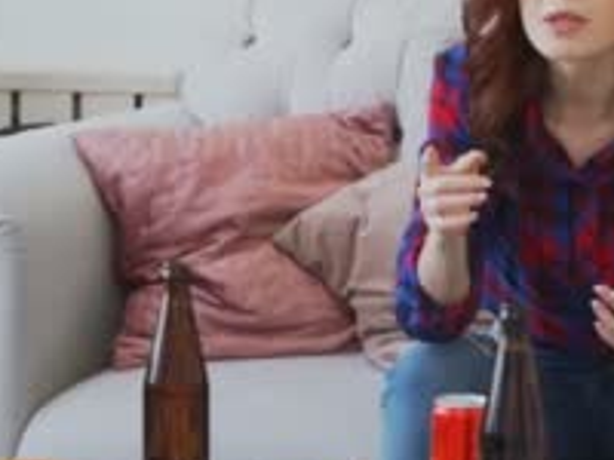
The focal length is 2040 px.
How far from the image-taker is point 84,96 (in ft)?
10.8

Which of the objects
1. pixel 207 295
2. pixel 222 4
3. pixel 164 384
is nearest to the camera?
pixel 164 384

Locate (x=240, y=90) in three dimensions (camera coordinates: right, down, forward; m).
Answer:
(-0.09, -0.18, 2.68)

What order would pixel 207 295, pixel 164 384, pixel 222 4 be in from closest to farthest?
pixel 164 384, pixel 207 295, pixel 222 4

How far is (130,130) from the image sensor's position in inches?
98.5

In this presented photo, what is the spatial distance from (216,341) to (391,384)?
411 millimetres

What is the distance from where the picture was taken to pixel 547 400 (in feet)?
6.62

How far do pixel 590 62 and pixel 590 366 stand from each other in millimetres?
305

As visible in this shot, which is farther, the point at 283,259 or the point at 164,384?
the point at 283,259

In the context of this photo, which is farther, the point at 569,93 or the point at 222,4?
the point at 222,4

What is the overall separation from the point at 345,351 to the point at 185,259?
22 cm

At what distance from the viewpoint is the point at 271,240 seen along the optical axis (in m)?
2.43

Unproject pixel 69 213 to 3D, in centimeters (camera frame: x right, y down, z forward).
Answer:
(-27, -2, 232)

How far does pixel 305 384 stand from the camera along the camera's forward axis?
2244 millimetres

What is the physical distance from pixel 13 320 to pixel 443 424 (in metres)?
0.70

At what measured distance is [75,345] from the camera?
235 cm

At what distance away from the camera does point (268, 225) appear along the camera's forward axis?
2.44m

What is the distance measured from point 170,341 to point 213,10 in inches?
61.0

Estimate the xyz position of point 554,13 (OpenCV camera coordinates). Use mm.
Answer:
(235, -206, 1927)

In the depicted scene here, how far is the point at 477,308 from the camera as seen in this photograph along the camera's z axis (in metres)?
2.06

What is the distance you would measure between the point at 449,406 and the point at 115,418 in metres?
0.59

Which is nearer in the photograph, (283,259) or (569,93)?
(569,93)

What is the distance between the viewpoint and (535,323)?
2056 millimetres
